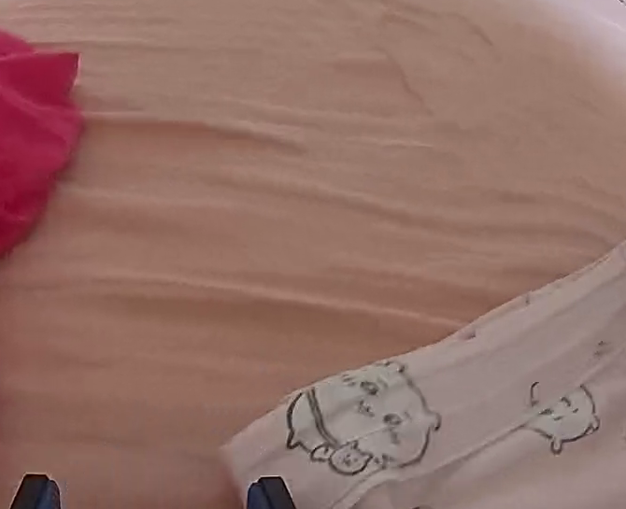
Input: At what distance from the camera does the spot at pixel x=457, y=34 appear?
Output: 17.2 inches
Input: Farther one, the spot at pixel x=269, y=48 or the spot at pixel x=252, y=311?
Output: the spot at pixel x=269, y=48
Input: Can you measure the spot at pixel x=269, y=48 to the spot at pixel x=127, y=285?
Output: 8.1 inches
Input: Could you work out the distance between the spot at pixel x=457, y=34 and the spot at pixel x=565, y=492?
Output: 14.9 inches
